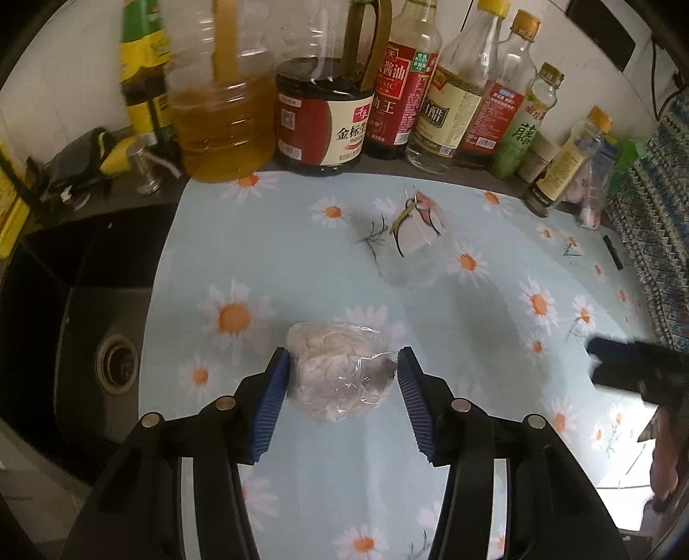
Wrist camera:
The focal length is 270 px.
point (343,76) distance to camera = 18.2cm
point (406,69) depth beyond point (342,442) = 2.7cm
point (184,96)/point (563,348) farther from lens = Point (563,348)
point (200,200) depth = 23.6cm
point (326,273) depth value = 21.9cm
